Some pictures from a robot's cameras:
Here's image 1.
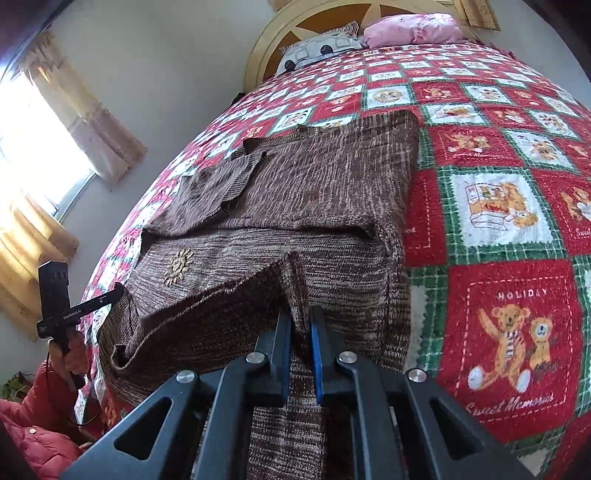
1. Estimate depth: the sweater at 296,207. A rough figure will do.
190mm
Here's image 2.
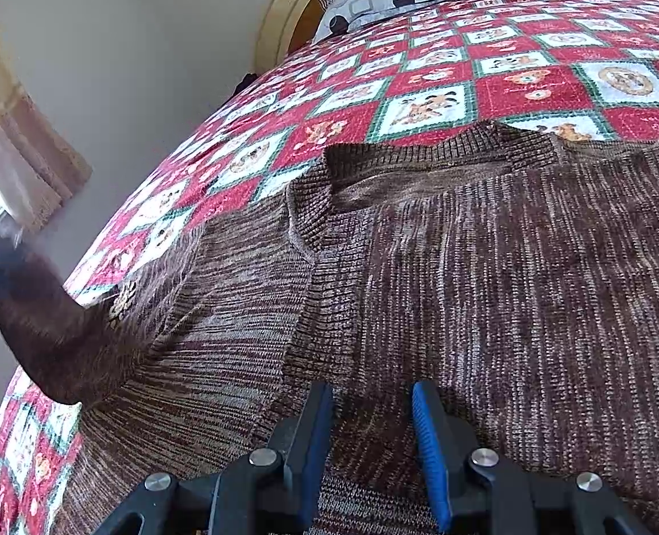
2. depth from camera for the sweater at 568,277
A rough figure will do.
101mm
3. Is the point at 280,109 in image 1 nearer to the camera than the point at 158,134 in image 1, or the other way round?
The point at 280,109 in image 1
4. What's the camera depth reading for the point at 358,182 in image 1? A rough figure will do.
166mm
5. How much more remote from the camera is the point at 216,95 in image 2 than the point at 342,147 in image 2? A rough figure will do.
1604mm
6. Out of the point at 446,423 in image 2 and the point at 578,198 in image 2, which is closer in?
The point at 446,423 in image 2
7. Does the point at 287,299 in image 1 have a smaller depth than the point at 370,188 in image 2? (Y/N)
Y
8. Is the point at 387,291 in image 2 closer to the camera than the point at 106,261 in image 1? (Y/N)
Y
